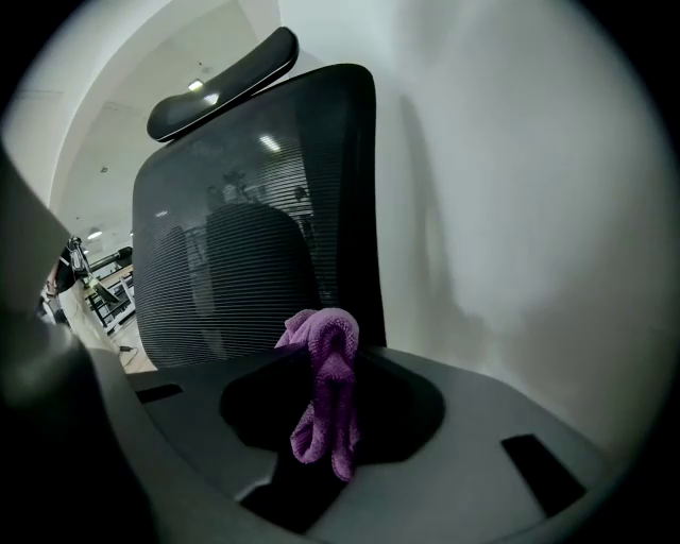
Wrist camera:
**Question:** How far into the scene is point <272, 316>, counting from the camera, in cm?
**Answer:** Approximately 17.5 centimeters.

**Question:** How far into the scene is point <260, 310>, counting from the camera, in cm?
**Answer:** Approximately 17.5 centimeters.

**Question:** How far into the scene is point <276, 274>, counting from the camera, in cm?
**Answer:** Approximately 17.5 centimeters.

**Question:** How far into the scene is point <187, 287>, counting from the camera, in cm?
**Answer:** Approximately 18.3 centimeters.

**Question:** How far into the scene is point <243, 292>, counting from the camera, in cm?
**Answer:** Approximately 17.7 centimeters.

